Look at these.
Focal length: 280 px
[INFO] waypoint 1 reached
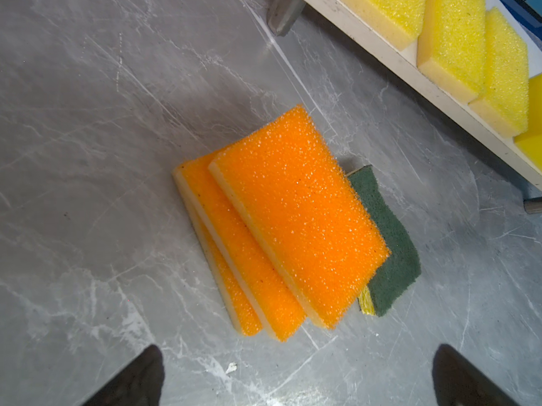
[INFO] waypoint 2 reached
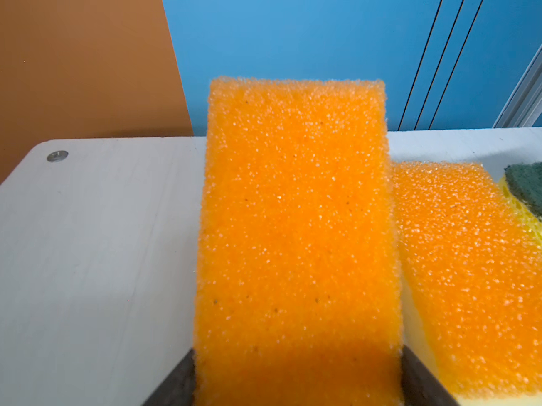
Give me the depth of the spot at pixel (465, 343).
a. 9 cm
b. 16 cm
a. 9 cm
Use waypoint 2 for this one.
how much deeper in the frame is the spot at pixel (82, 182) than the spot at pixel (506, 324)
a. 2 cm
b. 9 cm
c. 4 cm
b. 9 cm
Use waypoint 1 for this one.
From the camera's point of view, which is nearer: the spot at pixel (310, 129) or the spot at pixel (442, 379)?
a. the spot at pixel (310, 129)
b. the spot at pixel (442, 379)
b. the spot at pixel (442, 379)
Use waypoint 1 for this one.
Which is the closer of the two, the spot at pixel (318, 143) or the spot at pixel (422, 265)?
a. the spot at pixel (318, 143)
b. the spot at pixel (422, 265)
a. the spot at pixel (318, 143)
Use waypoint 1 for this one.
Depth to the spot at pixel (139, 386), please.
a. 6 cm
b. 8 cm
b. 8 cm
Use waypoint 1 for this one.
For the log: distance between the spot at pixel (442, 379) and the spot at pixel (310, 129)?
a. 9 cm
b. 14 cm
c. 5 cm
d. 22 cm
b. 14 cm
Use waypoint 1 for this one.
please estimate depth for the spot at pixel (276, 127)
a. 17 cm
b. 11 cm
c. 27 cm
a. 17 cm
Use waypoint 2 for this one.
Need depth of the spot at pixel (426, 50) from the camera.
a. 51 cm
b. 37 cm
b. 37 cm
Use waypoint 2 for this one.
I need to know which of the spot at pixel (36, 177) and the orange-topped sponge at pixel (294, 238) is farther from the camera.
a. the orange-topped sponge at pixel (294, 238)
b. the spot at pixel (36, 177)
b. the spot at pixel (36, 177)
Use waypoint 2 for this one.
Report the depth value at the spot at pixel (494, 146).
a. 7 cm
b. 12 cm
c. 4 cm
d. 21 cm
d. 21 cm
